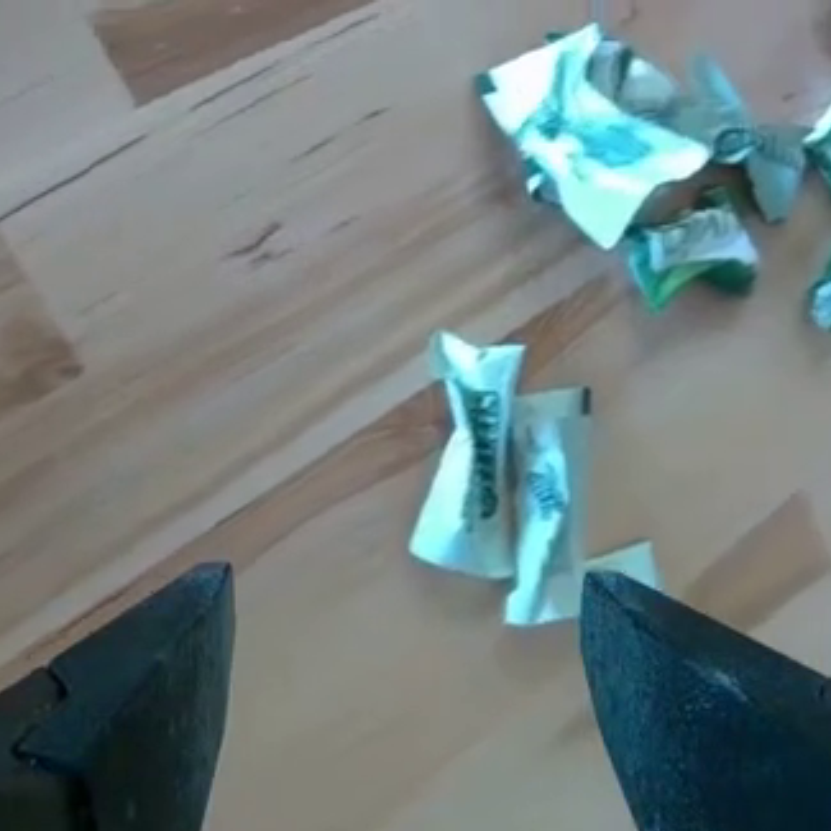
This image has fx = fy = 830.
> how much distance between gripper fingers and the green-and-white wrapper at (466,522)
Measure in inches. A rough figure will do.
Roughly 4 inches.
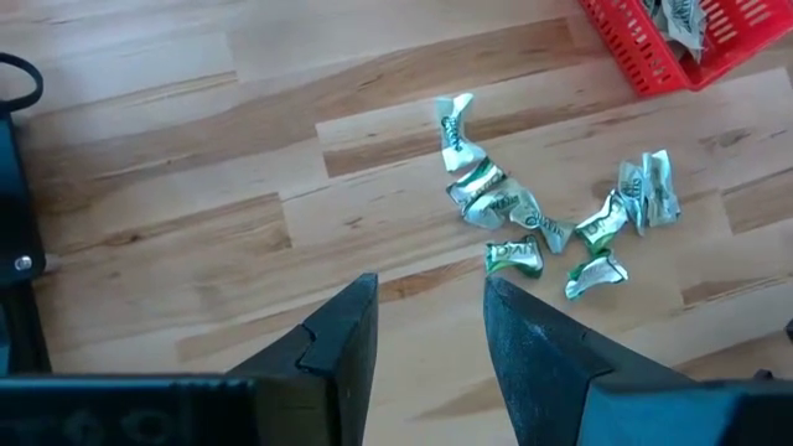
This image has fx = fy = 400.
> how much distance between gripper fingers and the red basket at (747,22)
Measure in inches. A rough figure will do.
Roughly 16 inches.
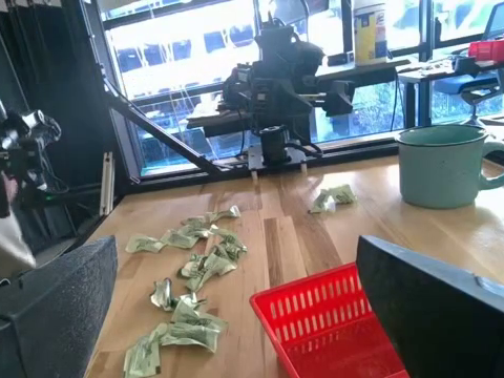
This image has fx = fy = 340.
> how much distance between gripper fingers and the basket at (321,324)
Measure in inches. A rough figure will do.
Roughly 10 inches.
